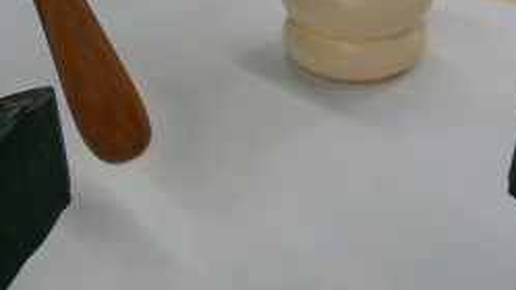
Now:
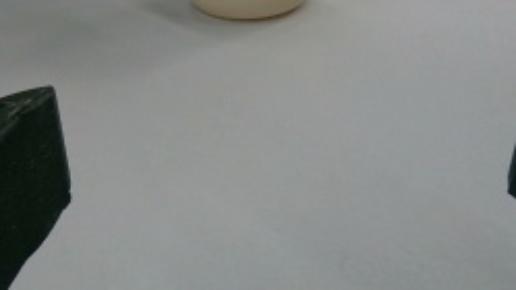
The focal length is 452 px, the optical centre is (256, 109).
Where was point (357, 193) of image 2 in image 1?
out of view
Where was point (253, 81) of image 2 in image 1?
[381, 172]
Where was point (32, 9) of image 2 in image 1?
hidden
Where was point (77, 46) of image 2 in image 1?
[170, 116]
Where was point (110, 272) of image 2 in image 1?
out of view
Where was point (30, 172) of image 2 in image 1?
on the gripper
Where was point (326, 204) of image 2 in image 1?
out of view
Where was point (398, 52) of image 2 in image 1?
out of view
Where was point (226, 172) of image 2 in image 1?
out of view
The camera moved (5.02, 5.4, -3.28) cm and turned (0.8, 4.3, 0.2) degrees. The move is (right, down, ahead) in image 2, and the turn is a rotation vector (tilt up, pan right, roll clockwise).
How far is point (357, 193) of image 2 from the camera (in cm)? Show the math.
Match in image 1: out of view, so can't triangulate
Estimated depth ≈ 19.5 cm
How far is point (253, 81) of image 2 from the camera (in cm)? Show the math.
Match in image 1: (381, 172)
Lens distortion: small
Without the rotation = (381, 172) rotated by (-0.8, -4.3, -0.2) degrees = (346, 177)
Parallax in y = 177 − 81 = 96 px
Pixels from centre = 177 − 109 = 68 px
Depth = (focal length × move down − pixels from centre × move ahead) / parallax = (452 × 5.4 − 68 × (-3.28)) / 96 = (2440.8 − (-223.04)) / 96 = 2663.84 / 96 = 27.7 cm
